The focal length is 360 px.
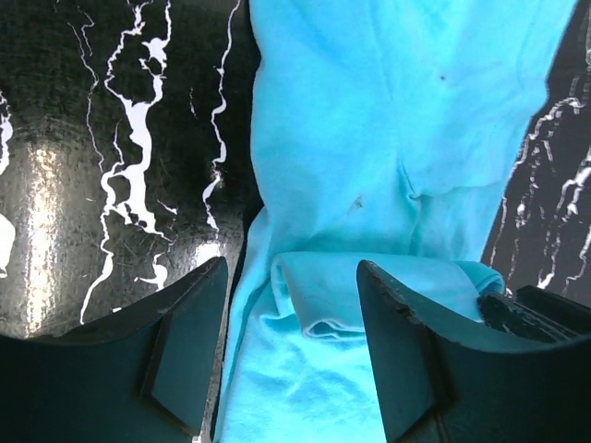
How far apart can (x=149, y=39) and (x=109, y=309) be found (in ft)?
0.43

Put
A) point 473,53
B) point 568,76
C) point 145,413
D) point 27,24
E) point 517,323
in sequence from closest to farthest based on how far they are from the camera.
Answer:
point 145,413 → point 27,24 → point 517,323 → point 473,53 → point 568,76

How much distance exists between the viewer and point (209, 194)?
0.18 meters

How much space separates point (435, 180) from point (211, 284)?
0.15 metres

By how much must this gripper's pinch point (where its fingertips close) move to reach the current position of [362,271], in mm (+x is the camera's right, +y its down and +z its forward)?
(29, 0, 1)

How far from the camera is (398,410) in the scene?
0.10m

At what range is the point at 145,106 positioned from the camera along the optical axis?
0.16 meters

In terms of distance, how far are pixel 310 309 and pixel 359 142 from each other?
92 millimetres

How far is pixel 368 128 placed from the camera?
0.628 ft

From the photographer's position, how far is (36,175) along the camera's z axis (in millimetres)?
157

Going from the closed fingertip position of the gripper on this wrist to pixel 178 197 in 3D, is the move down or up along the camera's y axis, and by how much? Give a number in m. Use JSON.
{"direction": "up", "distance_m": 0.033}

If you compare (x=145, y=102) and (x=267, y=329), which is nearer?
(x=145, y=102)

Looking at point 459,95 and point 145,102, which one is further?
point 459,95

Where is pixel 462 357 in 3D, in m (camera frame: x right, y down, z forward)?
(0.028, 0.022, 0.060)

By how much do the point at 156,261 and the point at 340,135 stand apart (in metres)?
0.12

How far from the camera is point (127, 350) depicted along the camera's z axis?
6.4 cm

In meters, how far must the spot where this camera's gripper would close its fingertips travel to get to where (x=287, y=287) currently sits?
0.03

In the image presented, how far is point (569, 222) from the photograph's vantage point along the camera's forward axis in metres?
0.29

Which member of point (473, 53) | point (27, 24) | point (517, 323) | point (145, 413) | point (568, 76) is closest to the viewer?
point (145, 413)

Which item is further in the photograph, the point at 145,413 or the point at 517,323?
the point at 517,323

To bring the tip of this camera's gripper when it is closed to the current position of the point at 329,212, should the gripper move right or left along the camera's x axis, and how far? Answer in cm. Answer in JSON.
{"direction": "right", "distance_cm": 1.9}

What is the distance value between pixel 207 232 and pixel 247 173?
38 mm

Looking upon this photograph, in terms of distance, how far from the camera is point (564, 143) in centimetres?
26.1

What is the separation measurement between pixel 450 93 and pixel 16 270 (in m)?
0.24

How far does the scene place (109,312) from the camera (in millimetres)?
185

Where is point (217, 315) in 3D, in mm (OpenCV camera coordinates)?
(-30, 34, 134)

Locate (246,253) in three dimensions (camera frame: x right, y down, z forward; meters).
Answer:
(-0.028, 0.016, 0.202)
